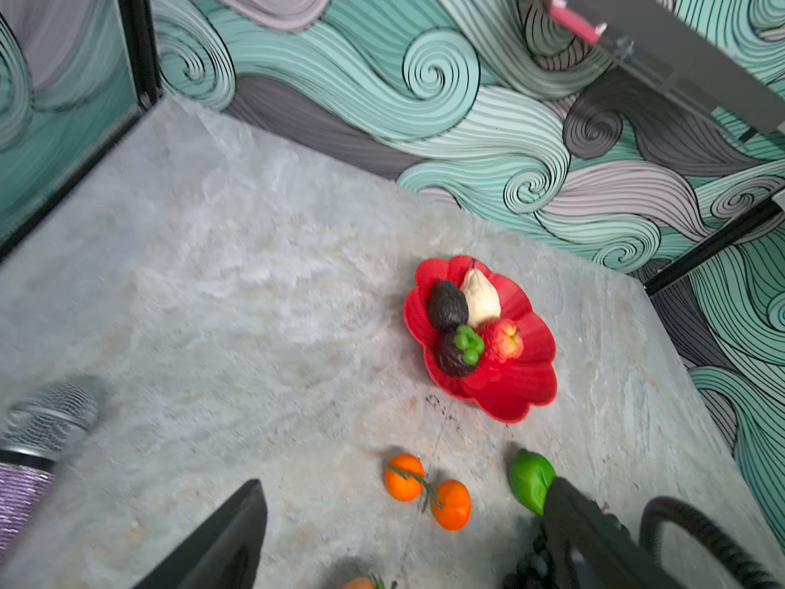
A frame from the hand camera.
### I want to know the distance between the gripper fingertips and the microphone at pixel (38, 423).
about 30.5 centimetres

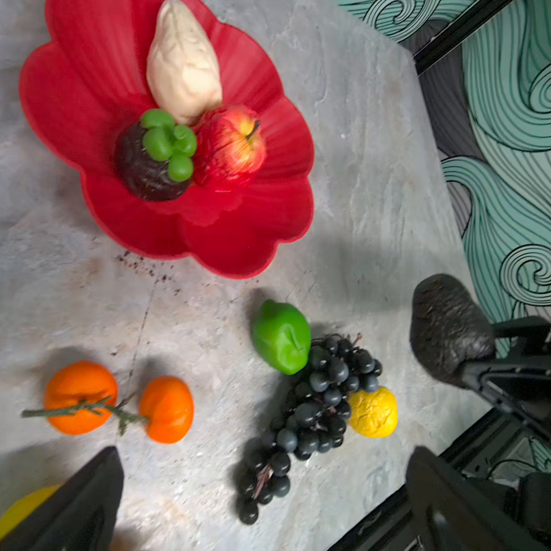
### I want to know the distance between the gripper fingertips and the dark avocado.
about 17.7 centimetres

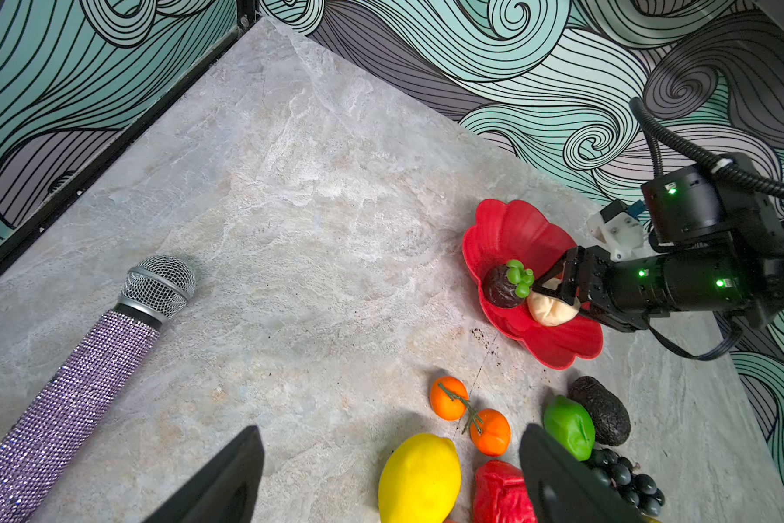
### I want to know the distance between the gripper fingertips and the purple glitter microphone at pixel (69, 384).
about 25.1 centimetres

